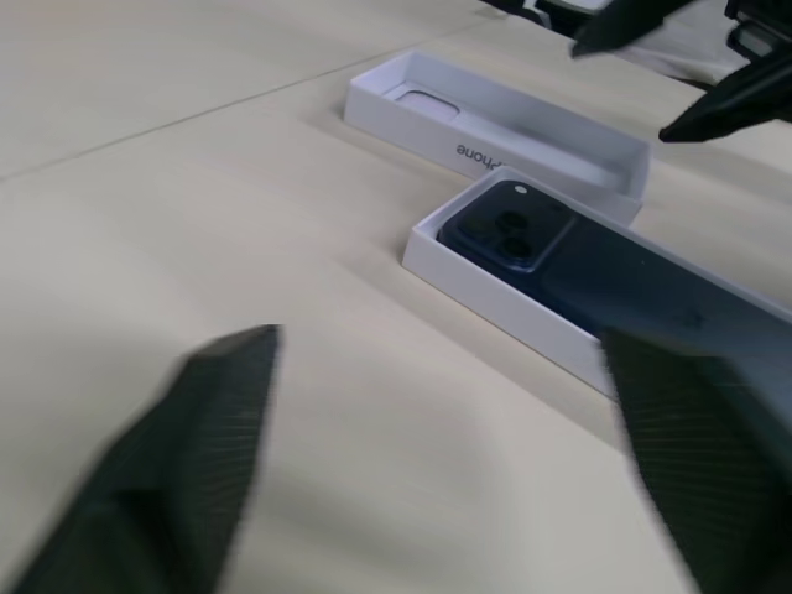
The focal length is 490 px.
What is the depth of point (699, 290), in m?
0.214
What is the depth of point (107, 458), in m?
0.062
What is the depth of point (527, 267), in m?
0.196
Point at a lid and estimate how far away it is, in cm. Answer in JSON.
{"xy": [495, 129], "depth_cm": 33.0}
